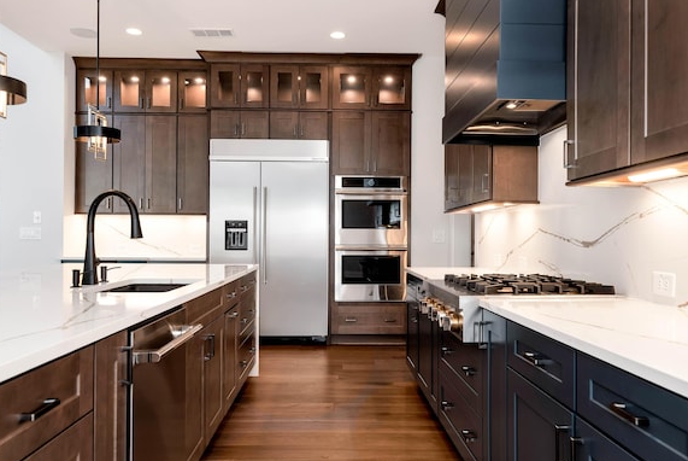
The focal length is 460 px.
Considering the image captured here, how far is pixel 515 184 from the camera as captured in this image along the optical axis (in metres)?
2.84

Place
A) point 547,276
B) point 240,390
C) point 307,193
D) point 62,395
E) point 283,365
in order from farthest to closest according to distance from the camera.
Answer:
point 307,193 > point 283,365 > point 240,390 > point 547,276 > point 62,395

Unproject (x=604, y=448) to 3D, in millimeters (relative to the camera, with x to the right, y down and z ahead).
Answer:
(625, 522, 1095)

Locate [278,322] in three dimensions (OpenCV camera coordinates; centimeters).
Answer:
(-66, 94, 471)

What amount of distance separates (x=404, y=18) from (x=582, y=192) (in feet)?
7.87

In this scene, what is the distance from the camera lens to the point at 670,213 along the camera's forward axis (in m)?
1.74

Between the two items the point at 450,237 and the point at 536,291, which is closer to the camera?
the point at 536,291

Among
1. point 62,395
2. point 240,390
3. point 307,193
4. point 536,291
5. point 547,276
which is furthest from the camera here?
point 307,193

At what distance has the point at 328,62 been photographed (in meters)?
4.81

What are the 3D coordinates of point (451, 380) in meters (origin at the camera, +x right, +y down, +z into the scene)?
(0.56, 0.78, 2.39)

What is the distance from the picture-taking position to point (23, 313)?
4.41 ft

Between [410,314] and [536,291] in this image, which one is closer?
[536,291]

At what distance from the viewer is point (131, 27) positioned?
420 cm

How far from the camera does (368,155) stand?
4.80 meters

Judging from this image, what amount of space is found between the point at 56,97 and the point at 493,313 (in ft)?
16.3

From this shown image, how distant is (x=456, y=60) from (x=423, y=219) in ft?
7.83

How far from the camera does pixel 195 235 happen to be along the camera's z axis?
527 centimetres

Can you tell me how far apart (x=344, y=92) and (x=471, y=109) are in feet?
9.82

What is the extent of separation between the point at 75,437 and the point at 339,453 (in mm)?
1604

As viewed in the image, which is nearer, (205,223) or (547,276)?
(547,276)

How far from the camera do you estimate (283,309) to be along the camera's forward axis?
4.71 meters

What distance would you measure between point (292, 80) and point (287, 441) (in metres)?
3.62

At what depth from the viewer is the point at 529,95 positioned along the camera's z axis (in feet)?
6.15
